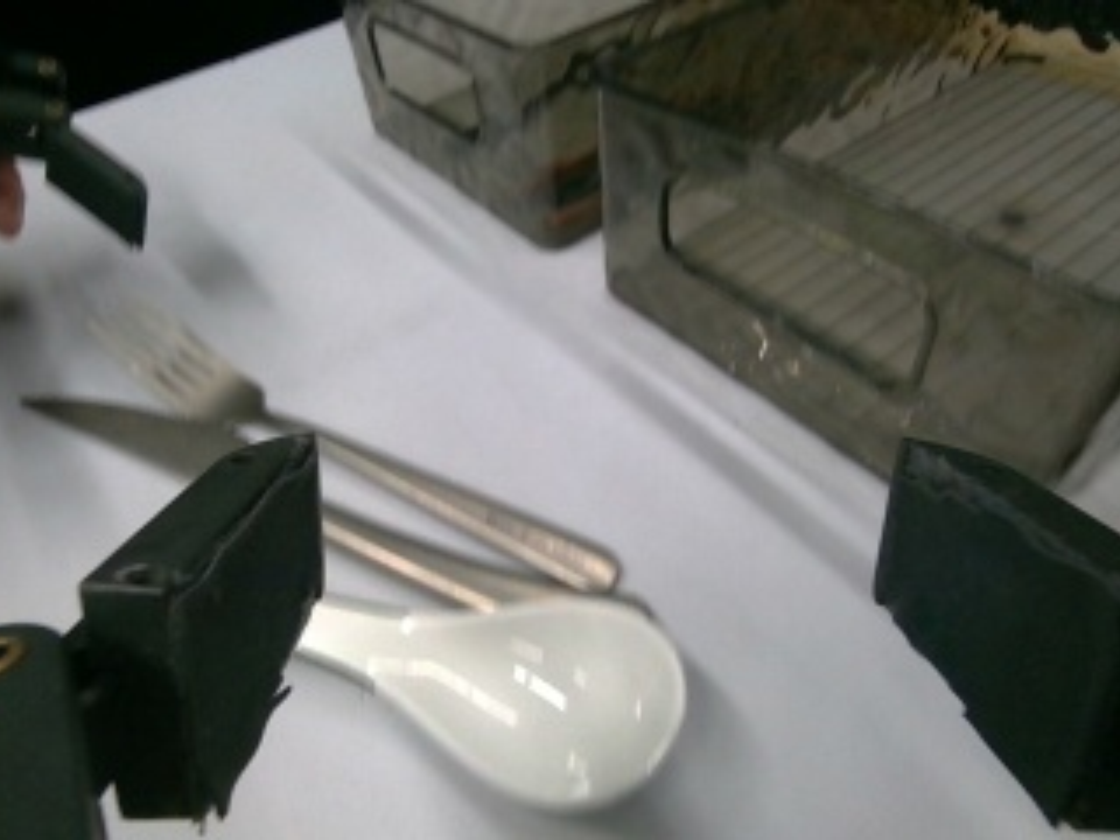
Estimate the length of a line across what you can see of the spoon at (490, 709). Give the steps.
True size ~ 3.5 cm
Edge pixels: (490, 781), (492, 613)
Apparent size = sqrt((492 - 490)**2 + (781 - 613)**2) = 168 px
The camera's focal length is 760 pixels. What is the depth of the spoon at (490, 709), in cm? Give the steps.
Depth = focal length * true size / apparent size = 760 * 3.5 / 168 = 15.8 cm
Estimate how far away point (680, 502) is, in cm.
20.4
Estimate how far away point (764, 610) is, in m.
0.180
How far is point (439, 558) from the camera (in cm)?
19.7
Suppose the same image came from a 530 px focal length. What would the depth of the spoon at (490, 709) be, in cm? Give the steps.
Depth = focal length * true size / apparent size = 530 * 3.5 / 168 = 11.0 cm
